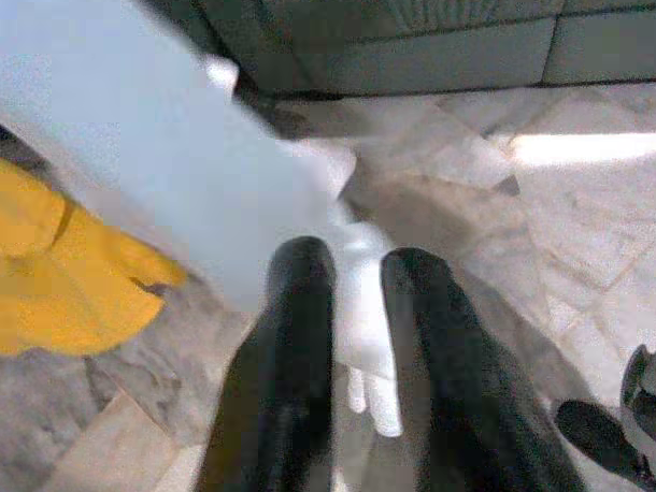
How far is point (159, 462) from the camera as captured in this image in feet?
2.638

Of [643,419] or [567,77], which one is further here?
[567,77]

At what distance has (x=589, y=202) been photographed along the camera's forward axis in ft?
2.675

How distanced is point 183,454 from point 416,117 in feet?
2.814

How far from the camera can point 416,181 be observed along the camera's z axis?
0.928m

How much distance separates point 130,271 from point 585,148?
2.942 ft

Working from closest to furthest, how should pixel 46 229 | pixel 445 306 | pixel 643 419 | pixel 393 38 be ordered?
pixel 445 306 < pixel 643 419 < pixel 46 229 < pixel 393 38

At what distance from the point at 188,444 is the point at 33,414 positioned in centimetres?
38.0

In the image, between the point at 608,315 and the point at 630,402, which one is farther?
the point at 608,315

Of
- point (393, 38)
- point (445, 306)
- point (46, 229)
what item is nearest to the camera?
point (445, 306)

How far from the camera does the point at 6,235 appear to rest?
1.932 ft

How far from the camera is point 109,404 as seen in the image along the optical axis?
88.1cm

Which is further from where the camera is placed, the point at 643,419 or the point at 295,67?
the point at 295,67

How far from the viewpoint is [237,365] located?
67 millimetres

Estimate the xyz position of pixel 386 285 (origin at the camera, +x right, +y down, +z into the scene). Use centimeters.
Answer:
(1.3, 0.8, 9.5)

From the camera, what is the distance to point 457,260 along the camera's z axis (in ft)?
2.690

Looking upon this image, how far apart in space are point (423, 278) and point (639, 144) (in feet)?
3.240

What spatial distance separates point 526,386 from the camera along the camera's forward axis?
0.063 meters

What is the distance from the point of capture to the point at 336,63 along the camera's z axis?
938mm

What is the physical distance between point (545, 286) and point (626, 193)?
0.811 feet

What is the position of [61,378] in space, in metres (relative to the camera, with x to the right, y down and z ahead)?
(-0.573, 0.286, 0.938)

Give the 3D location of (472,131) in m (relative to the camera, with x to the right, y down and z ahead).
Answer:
(0.320, -0.254, 0.956)

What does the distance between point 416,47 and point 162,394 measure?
85.3 centimetres
